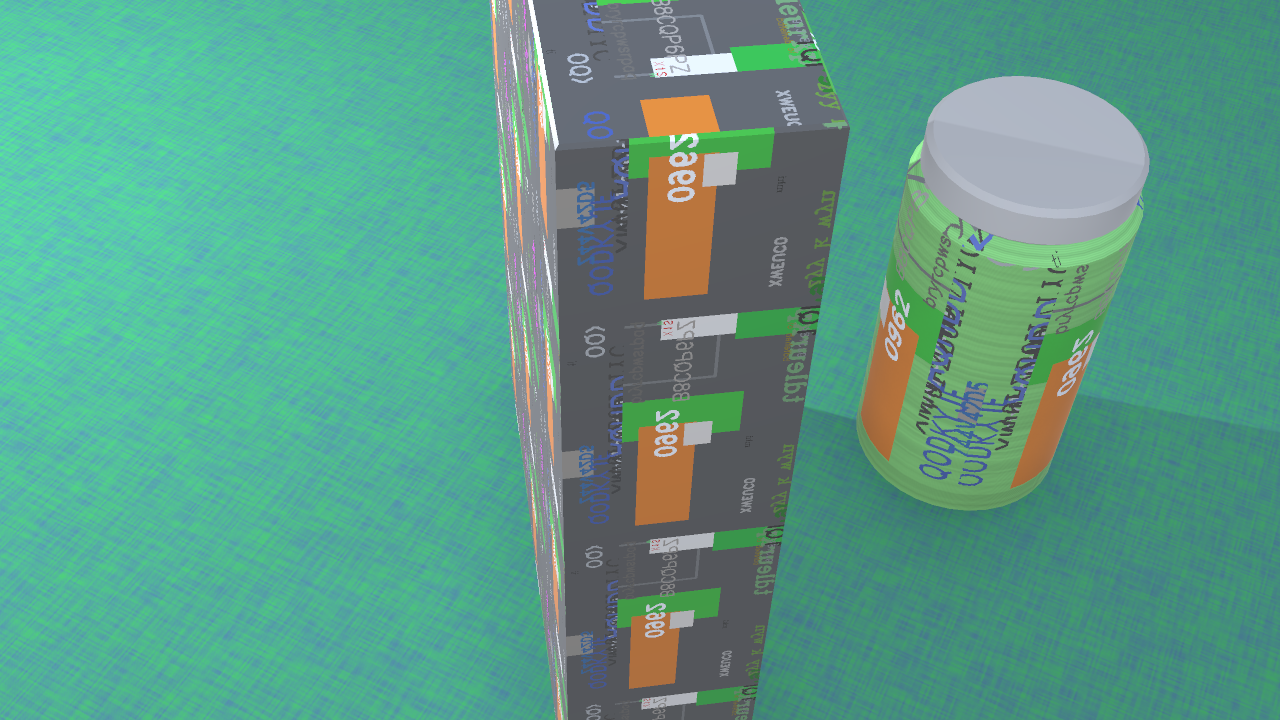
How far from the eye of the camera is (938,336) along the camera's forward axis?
49.5cm

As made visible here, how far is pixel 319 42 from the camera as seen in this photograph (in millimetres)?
752

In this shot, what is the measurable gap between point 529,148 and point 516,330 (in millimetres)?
177

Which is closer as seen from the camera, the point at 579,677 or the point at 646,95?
the point at 646,95

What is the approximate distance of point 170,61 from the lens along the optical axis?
2.421 feet

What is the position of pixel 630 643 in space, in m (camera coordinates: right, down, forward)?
(-0.003, 0.075, 0.388)

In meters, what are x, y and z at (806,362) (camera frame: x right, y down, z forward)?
(0.036, 0.001, 0.315)

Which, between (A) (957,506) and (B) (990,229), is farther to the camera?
(A) (957,506)

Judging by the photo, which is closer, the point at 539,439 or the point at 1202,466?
the point at 539,439

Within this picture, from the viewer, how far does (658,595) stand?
373mm

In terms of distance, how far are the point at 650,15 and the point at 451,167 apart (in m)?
0.41

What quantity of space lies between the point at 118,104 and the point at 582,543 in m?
0.47

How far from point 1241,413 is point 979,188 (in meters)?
0.21

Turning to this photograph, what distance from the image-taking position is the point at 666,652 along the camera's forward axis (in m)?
0.39

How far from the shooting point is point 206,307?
24.50 inches

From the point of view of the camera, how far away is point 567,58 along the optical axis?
10.98 inches

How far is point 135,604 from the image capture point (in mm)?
522
